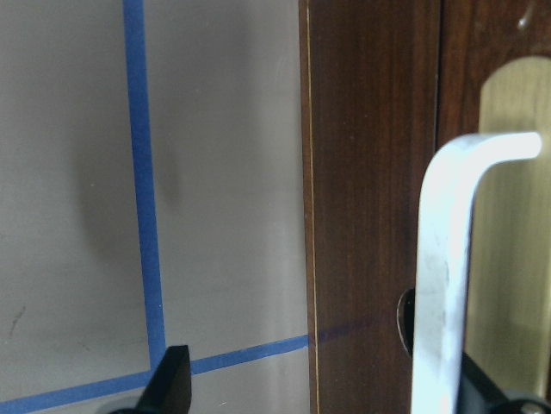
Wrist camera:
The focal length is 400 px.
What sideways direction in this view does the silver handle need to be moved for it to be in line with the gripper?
left
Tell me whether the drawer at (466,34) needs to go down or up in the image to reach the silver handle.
down
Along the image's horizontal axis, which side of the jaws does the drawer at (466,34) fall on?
right
